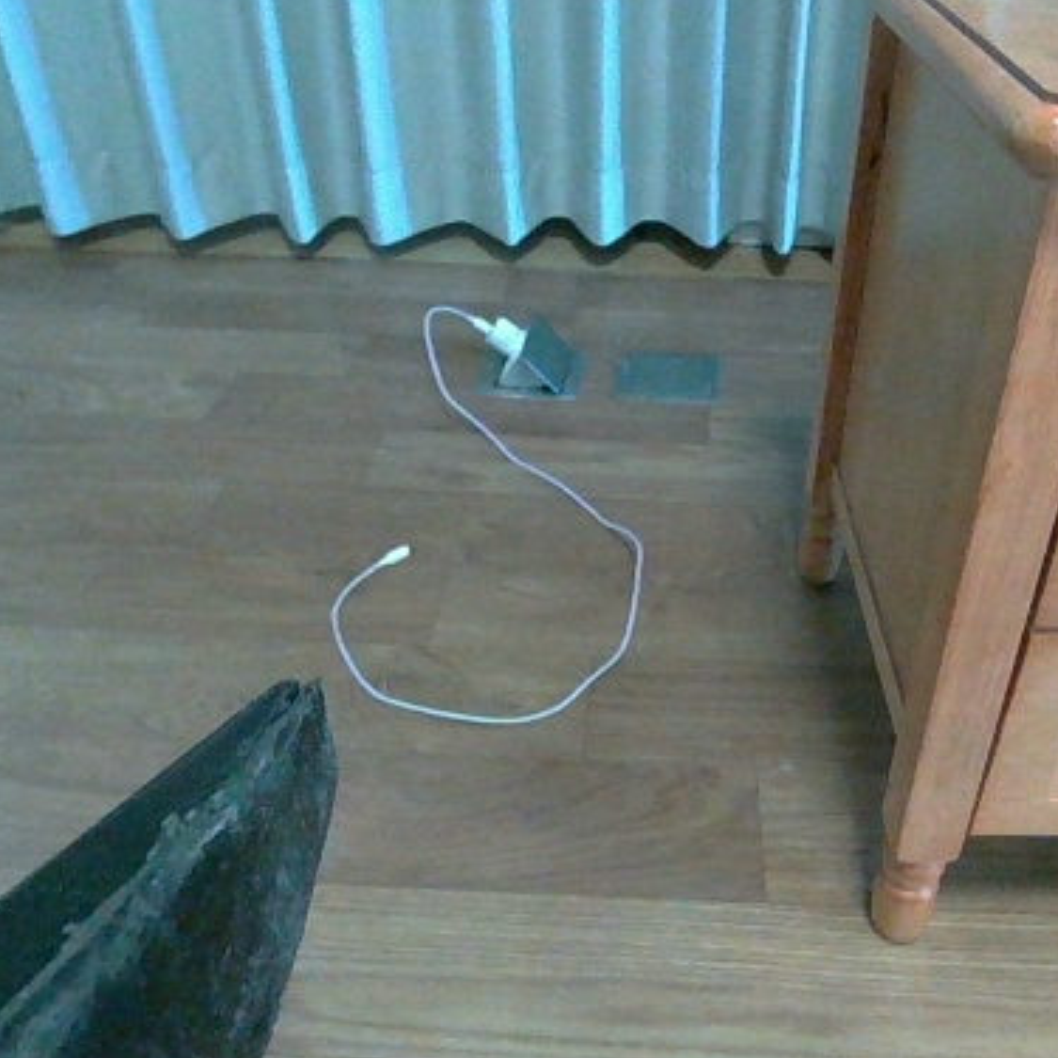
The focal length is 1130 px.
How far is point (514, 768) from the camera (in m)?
0.814
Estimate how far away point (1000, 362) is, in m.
0.459
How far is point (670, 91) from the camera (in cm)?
150.9
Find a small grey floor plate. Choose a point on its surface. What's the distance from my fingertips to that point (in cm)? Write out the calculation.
Where the fingertips would meet: at (763, 739), depth ≈ 10.2 cm
Small grey floor plate: at (644, 373), depth ≈ 133.6 cm
Ahead = object depth − fingertip depth = 133.6 − 10.2 = 123.4 cm
Right of the fingertips ≈ -3.3 cm
Down from the fingertips ≈ -17.3 cm
Distance = √(ahead² + right² + down²) = √(123.4² + (-3.3)² + (-17.3)²) = 124.7 cm
